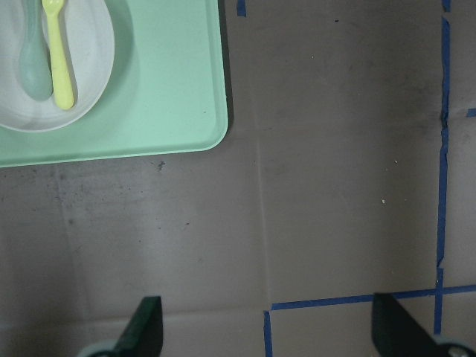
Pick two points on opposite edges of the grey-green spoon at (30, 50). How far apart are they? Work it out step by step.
Physical span ~ 2.9 cm
Endpoints: (21, 52), (46, 48)
Apparent span = sqrt((46 - 21)**2 + (52 - 48)**2) = 25 px
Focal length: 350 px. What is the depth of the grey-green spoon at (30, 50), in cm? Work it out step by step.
Distance = focal length * physical span / apparent span = 350 * 2.9 / 25 = 40.6 cm
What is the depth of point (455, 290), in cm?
47.7
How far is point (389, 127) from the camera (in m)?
0.427
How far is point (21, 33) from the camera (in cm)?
39.5
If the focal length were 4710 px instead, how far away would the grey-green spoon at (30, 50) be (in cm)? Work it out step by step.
Distance = focal length * physical span / apparent span = 4710 * 2.9 / 25 = 546.4 cm
